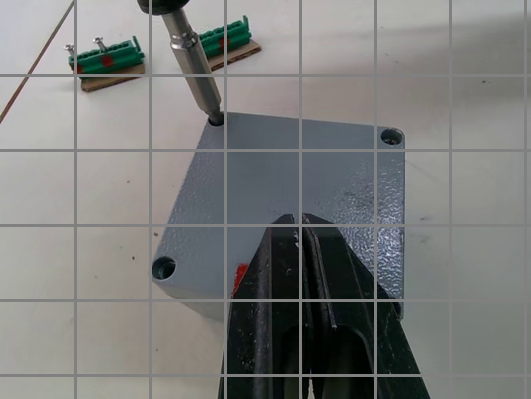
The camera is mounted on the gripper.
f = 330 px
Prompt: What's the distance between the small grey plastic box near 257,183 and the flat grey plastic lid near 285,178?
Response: Roughly 1.0 cm.

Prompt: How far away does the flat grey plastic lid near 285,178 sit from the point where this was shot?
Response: Roughly 11.5 cm.

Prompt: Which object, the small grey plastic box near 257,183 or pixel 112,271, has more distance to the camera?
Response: Pixel 112,271.

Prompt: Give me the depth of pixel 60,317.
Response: Roughly 15.1 cm.

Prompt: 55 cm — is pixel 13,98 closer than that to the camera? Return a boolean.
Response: True

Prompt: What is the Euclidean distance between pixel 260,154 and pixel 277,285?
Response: Roughly 6.6 cm.

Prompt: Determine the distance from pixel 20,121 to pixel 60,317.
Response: Roughly 14.8 cm.

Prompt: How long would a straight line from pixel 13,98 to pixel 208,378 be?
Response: Roughly 23.9 cm.

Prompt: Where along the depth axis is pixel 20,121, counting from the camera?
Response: Roughly 22.1 cm.

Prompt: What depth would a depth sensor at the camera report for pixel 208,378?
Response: Roughly 13.3 cm.

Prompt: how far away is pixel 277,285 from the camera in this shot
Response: Roughly 6.5 cm.

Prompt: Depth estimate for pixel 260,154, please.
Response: Roughly 12.2 cm.

